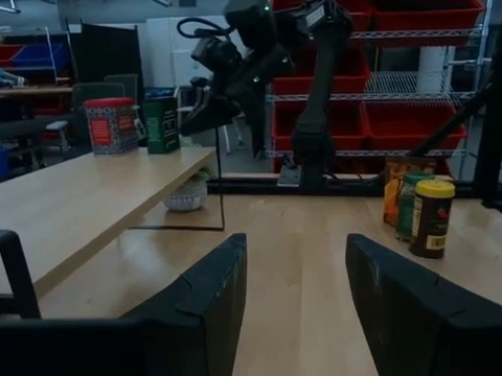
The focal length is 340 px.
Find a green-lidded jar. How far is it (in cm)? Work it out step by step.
Position in the image: (413, 178)
Edges: (396, 236), (421, 171)
Size in pixels = √((421 − 396)² + (236 − 171)²) = 70 px
Physical size ≈ 11.4 cm
Distance = focal length × physical size / size in pixels = 340 × 11.4 / 70 = 55.4 cm
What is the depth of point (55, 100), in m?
3.648
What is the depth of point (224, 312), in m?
0.073
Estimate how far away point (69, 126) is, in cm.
329.0
